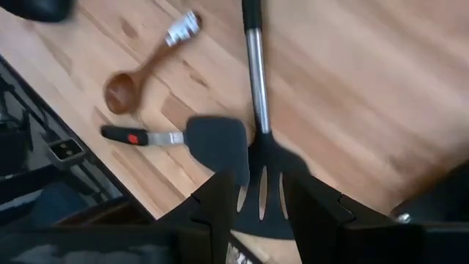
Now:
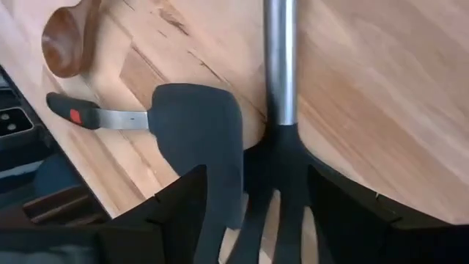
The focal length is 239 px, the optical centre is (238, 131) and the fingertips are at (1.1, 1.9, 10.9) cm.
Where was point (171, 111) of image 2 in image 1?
[202, 132]
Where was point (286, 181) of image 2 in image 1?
[270, 161]
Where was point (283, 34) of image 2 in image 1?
[260, 88]
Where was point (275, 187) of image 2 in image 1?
[264, 164]
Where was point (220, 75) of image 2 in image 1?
[226, 108]
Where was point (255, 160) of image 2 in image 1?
[251, 152]
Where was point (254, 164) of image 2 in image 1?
[251, 155]
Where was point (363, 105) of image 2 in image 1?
[301, 120]
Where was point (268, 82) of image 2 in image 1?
[255, 111]
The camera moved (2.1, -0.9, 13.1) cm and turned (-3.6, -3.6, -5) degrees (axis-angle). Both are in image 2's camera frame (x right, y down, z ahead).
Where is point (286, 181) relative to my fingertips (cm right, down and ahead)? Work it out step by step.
Match in image 1: (270, 161)
Lens distortion: small
With the camera's turn undone = (270, 161) rotated by (3.6, 3.6, 5) degrees = (283, 149)
Disparity in y = 149 - 181 = -32 px
Pixels from centre = 149 - 131 = 18 px
Depth = (focal length × move down - pixels from centre × move ahead) / disparity = (239 × (-0.9) - 18 × 13.1) / (-32) = (-215.1 - 235.8) / (-32) = -450.9 / (-32) = 14.1 cm
Right of the camera = (x - centre x) × depth / focal length = (286 - 238) × 14.1 / 239 = 2.8 cm
Down from the camera = (y - centre y) × depth / focal length = (181 - 131) × 14.1 / 239 = 2.9 cm
Offset = (right, down, depth) - fingertips = (2.8, 2.9, 14.1) - (1.1, 1.9, 10.9) = (1.7, 1.0, 3.2) cm
Between the fingers? no
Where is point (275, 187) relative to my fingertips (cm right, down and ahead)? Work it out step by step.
Match in image 1: (264, 164)
Lens distortion: small
With the camera's turn undone = (264, 164) rotated by (3.6, 3.6, 5) degrees = (277, 152)
Disparity in y = 152 - 187 = -35 px
Pixels from centre = 152 - 131 = 21 px
Depth = (focal length × move down - pixels from centre × move ahead) / disparity = (239 × (-0.9) - 21 × 13.1) / (-35) = (-215.1 - 275.1) / (-35) = -490.2 / (-35) = 14.0 cm
Right of the camera = (x - centre x) × depth / focal length = (275 - 238) × 14.0 / 239 = 2.2 cm
Down from the camera = (y - centre y) × depth / focal length = (187 - 131) × 14.0 / 239 = 3.3 cm
Offset = (right, down, depth) - fingertips = (2.2, 3.3, 14.0) - (1.1, 1.9, 10.9) = (1.1, 1.4, 3.1) cm
Between the fingers? no
